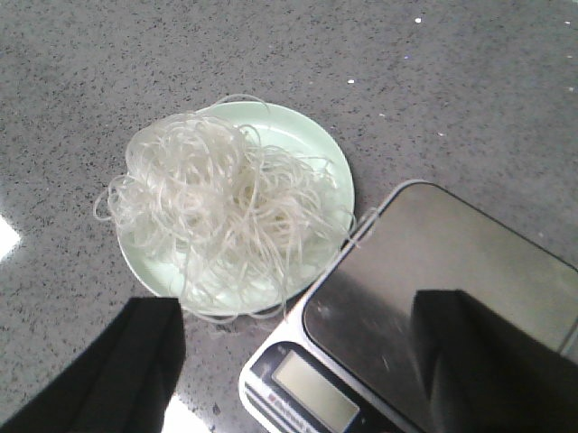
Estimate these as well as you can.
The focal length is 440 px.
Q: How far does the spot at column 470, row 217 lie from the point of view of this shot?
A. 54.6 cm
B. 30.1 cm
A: B
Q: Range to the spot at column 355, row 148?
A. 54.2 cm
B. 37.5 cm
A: B
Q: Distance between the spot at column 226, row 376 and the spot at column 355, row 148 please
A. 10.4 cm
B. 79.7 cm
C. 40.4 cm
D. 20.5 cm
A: D
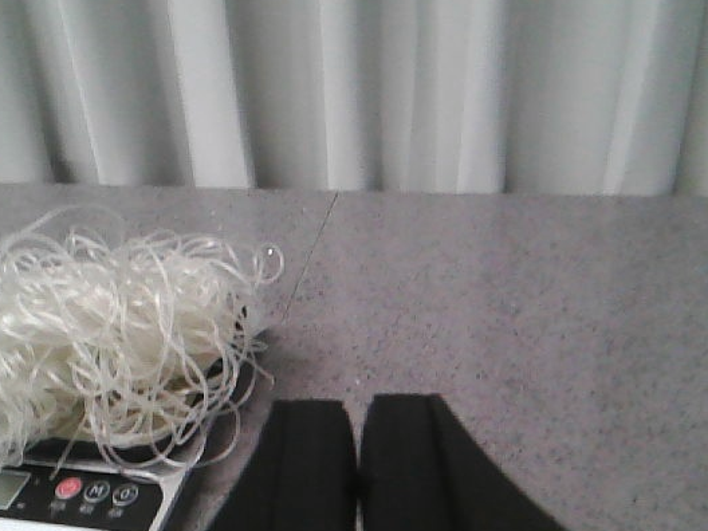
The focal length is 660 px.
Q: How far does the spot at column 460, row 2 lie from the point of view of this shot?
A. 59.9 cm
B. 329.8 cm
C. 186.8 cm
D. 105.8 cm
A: A
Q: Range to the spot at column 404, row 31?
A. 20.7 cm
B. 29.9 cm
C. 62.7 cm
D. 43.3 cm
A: C
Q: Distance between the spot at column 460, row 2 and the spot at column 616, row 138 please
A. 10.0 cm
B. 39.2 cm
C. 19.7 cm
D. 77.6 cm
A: C
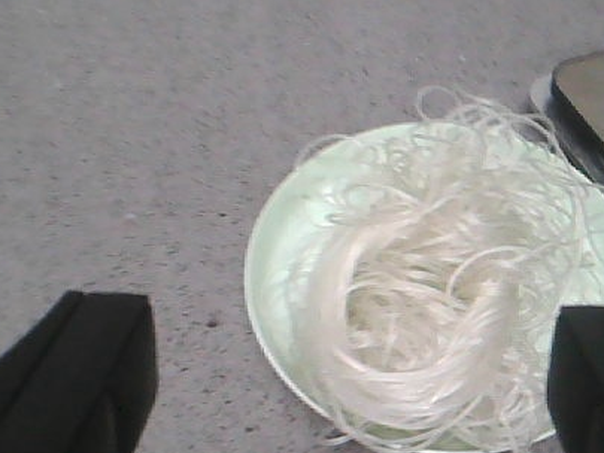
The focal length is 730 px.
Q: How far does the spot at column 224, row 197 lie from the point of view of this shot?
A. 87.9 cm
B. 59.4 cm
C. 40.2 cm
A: C
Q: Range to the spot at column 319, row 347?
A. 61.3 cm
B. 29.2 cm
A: B
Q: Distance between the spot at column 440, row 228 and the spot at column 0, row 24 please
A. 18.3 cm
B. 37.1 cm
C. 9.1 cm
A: B
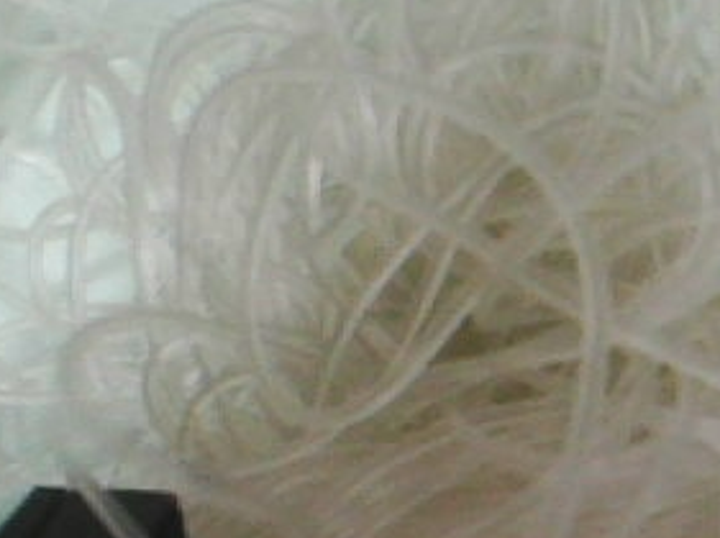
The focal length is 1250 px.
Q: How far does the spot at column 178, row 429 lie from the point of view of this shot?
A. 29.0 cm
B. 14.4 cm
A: B
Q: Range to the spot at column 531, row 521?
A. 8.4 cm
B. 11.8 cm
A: B
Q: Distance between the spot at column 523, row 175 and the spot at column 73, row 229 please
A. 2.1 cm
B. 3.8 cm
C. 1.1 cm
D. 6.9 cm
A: D
